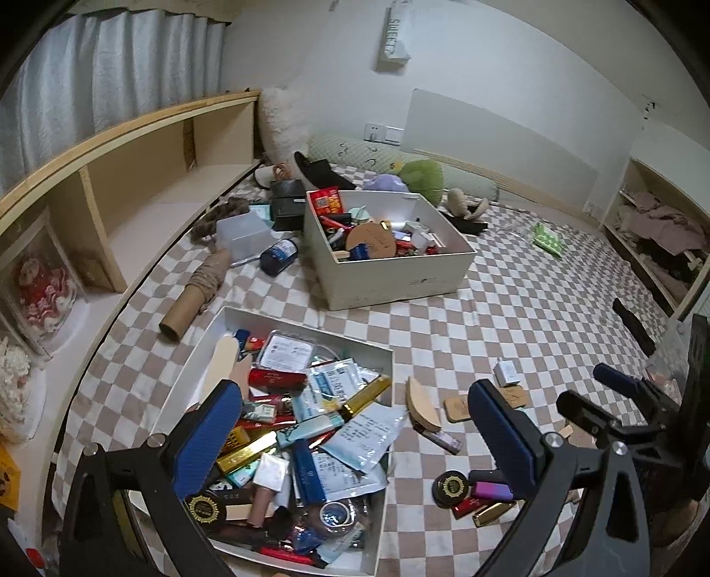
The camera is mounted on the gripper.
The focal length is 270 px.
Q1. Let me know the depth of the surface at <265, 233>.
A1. 516 mm.

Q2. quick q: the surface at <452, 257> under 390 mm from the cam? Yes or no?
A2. No.

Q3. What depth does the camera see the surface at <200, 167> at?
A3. 836 mm.

